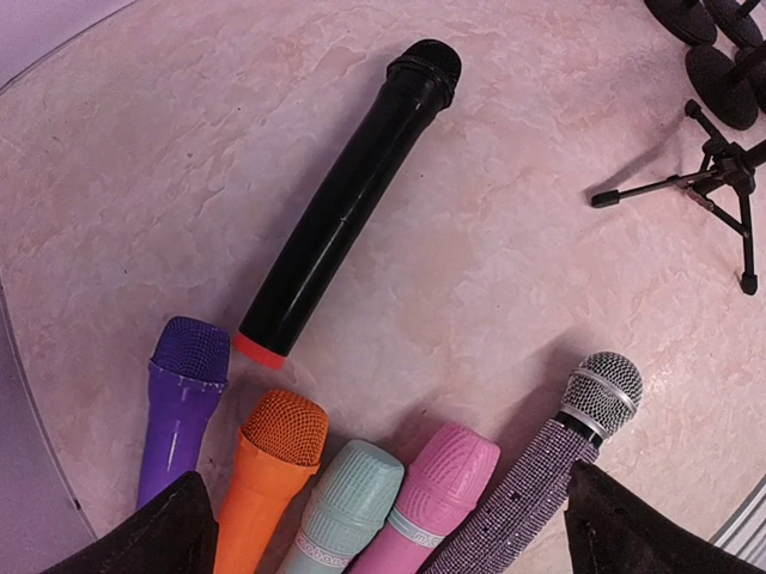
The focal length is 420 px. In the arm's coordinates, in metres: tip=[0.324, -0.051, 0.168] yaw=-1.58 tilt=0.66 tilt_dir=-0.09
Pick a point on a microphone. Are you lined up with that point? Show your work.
Microphone: pixel (421, 78)
Going straight down, the gripper lands at: (371, 422)
Error right in the image: about 0.034 m
Error up in the image: about 0.211 m
Image right, in the arm's axes = (cos(yaw), sin(yaw)) = (cos(-1.58), sin(-1.58)) = (-0.009, -1.000)
Image up, in the arm's axes = (-sin(yaw), cos(yaw)) = (1.000, -0.009)
Move = error right * image right + error up * image up = 0.034 * (-0.009, -1.000) + 0.211 * (1.000, -0.009) = (0.211, -0.036) m
Target = tip + move = (0.324, -0.051) + (0.211, -0.036) = (0.535, -0.087) m
Length of the move = sqrt(0.211^2 + (-0.036)^2) = 0.214 m
Lined up (within 0.02 m)? 0.214 >= 0.02, so no
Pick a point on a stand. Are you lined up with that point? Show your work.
Stand: pixel (733, 168)
Going straight down, the gripper lands at: (371, 422)
Error right in the image: about 0.264 m
Error up in the image: about 0.157 m
Image right, in the arm's axes = (cos(yaw), sin(yaw)) = (cos(-1.58), sin(-1.58)) = (-0.009, -1.000)
Image up, in the arm's axes = (-sin(yaw), cos(yaw)) = (1.000, -0.009)
Move = error right * image right + error up * image up = 0.264 * (-0.009, -1.000) + 0.157 * (1.000, -0.009) = (0.155, -0.265) m
Target = tip + move = (0.324, -0.051) + (0.155, -0.265) = (0.479, -0.316) m
Length of the move = sqrt(0.155^2 + (-0.265)^2) = 0.307 m
Lined up (within 0.02 m)? 0.307 >= 0.02, so no
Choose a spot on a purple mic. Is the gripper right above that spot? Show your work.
Purple mic: pixel (189, 361)
Going straight down, the gripper lands at: (371, 422)
Error right in the image: about -0.098 m
Error up in the image: about 0.036 m
Image right, in the arm's axes = (cos(yaw), sin(yaw)) = (cos(-1.58), sin(-1.58)) = (-0.009, -1.000)
Image up, in the arm's axes = (-sin(yaw), cos(yaw)) = (1.000, -0.009)
Move = error right * image right + error up * image up = -0.098 * (-0.009, -1.000) + 0.036 * (1.000, -0.009) = (0.037, 0.098) m
Target = tip + move = (0.324, -0.051) + (0.037, 0.098) = (0.361, 0.047) m
Length of the move = sqrt(0.037^2 + 0.098^2) = 0.105 m
Lined up (within 0.02 m)? 0.105 >= 0.02, so no
